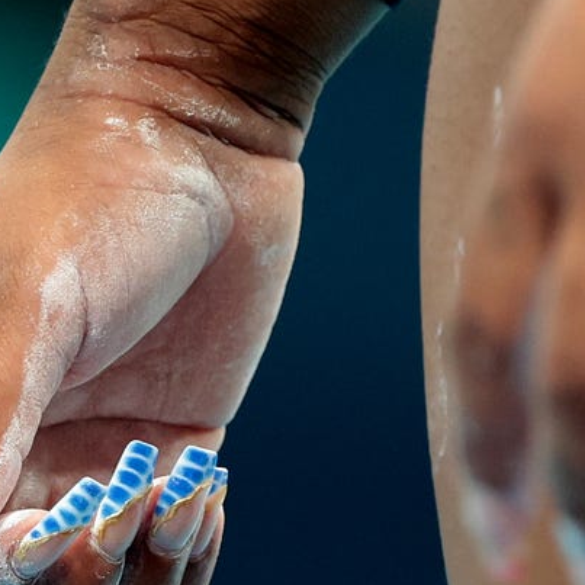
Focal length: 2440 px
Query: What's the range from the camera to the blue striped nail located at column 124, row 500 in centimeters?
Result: 51.9
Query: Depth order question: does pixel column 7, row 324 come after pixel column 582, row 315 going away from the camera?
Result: yes
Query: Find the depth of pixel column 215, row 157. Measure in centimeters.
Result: 57.1
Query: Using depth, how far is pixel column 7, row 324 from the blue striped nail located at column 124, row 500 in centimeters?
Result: 4.7
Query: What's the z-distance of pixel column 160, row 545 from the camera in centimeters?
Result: 53.5
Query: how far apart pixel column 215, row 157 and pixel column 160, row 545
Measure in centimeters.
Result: 9.4
